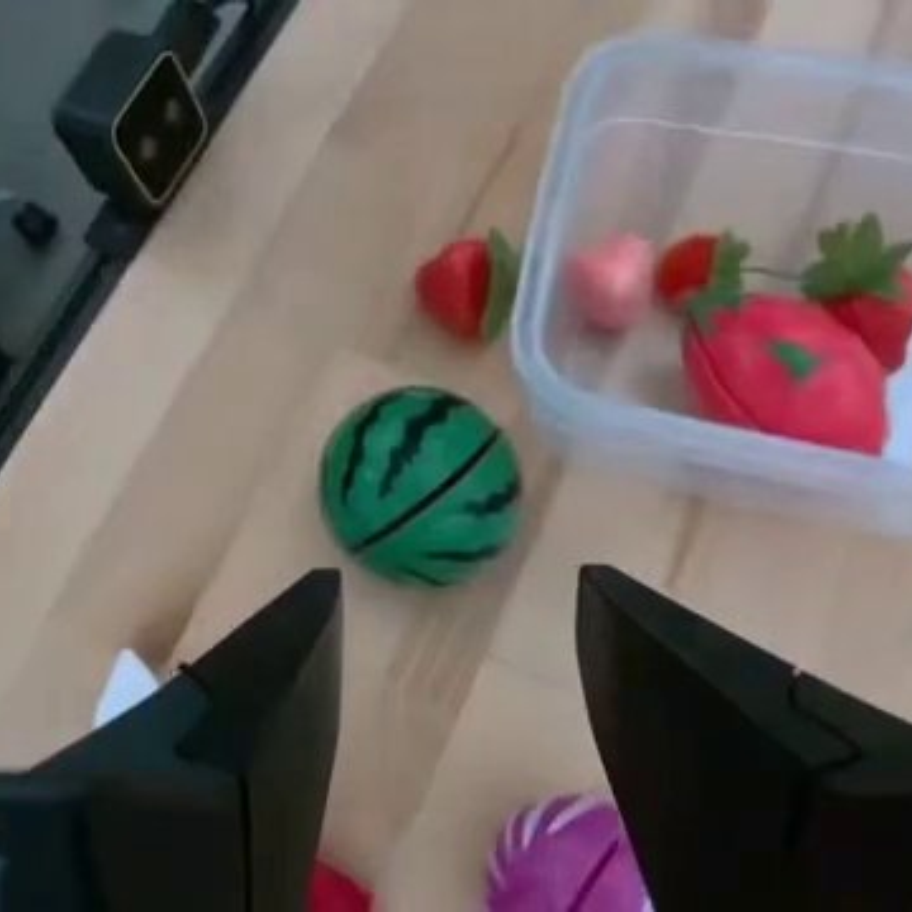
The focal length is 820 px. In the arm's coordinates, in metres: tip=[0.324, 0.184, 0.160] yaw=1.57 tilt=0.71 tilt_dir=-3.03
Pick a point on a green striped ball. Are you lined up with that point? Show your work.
Green striped ball: at (421, 482)
Going straight down, the gripper lands at: (462, 691)
Gap right in the image ≈ -0.009 m
Gap up in the image ≈ 0.051 m
Image right, in the arm's axes = (cos(yaw), sin(yaw)) = (cos(1.57), sin(1.57)) = (0.001, 1.000)
Image up, in the arm's axes = (-sin(yaw), cos(yaw)) = (-1.000, 0.001)
Move = gap right * image right + gap up * image up = -0.009 * (0.001, 1.000) + 0.051 * (-1.000, 0.001) = (-0.051, -0.009) m
Goal = tip + move = (0.324, 0.184) + (-0.051, -0.009) = (0.273, 0.175) m
Distance to move = sqrt((-0.051)^2 + (-0.009)^2) = 0.052 m
Lined up (within 0.02 m)? 0.052 >= 0.02, so no
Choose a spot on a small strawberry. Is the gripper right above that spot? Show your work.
Small strawberry: at (870, 274)
Going straight down, the gripper lands at: (462, 691)
Gap right in the image ≈ 0.136 m
Gap up in the image ≈ 0.126 m
Image right, in the arm's axes = (cos(yaw), sin(yaw)) = (cos(1.57), sin(1.57)) = (0.001, 1.000)
Image up, in the arm's axes = (-sin(yaw), cos(yaw)) = (-1.000, 0.001)
Move = gap right * image right + gap up * image up = 0.136 * (0.001, 1.000) + 0.126 * (-1.000, 0.001) = (-0.126, 0.136) m
Goal = tip + move = (0.324, 0.184) + (-0.126, 0.136) = (0.198, 0.320) m
Distance to move = sqrt((-0.126)^2 + 0.136^2) = 0.185 m
Lined up (within 0.02 m)? 0.185 >= 0.02, so no
